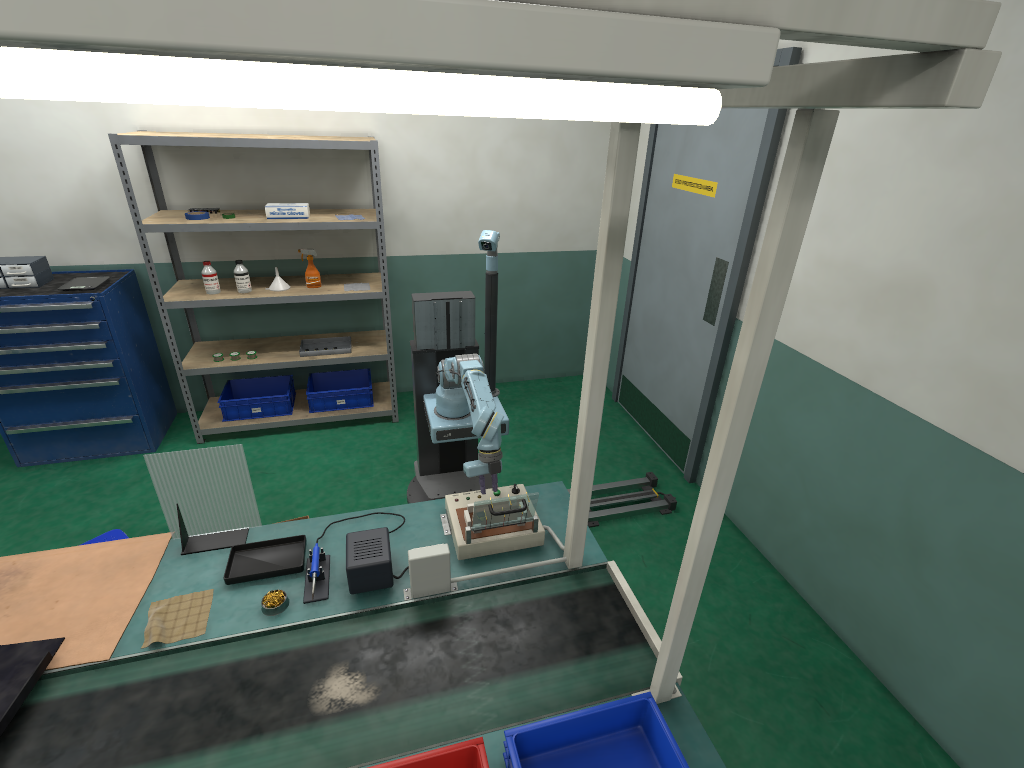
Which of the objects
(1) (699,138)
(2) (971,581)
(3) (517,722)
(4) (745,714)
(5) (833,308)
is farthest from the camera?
(1) (699,138)

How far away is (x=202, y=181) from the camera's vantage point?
2.921 m

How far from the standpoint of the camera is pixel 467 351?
7.537ft

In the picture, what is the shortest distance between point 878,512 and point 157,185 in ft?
12.349

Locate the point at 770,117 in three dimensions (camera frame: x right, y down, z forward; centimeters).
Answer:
(107.1, -110.5, 216.1)

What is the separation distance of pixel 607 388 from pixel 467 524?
2718mm

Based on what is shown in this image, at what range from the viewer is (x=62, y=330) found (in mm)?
2627

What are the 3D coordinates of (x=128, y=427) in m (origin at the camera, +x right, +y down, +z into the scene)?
(-2.181, 0.247, 2.965)

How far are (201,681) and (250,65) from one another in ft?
4.169

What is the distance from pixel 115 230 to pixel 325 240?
1108 mm

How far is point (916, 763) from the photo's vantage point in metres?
1.710

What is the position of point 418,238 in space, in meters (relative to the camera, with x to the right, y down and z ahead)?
(-0.606, -0.942, 3.377)

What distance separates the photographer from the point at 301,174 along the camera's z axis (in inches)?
119.52

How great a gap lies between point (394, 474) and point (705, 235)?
2.112m

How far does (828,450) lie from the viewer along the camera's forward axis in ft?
6.858

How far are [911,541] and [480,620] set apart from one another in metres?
1.540

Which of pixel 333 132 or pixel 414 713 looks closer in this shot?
pixel 414 713

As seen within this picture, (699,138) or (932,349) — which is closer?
(932,349)

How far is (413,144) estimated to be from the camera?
3.122m

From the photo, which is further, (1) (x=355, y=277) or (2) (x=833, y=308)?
(1) (x=355, y=277)

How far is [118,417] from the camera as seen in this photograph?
9.588 ft

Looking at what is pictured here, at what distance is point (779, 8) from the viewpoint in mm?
349

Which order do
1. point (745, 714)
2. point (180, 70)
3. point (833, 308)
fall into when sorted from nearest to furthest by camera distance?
point (180, 70), point (745, 714), point (833, 308)
